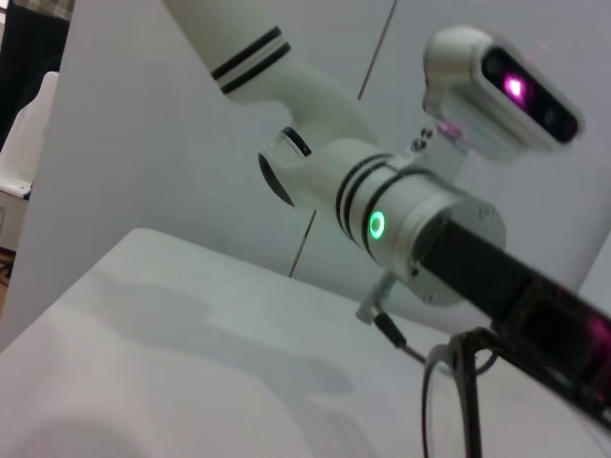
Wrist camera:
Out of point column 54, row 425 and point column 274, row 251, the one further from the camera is point column 274, row 251.
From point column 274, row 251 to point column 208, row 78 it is 24.9 cm.
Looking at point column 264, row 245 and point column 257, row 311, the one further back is point column 264, row 245.
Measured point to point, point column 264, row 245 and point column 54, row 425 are 45.4 cm apart.
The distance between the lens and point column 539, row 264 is 81.4 cm.
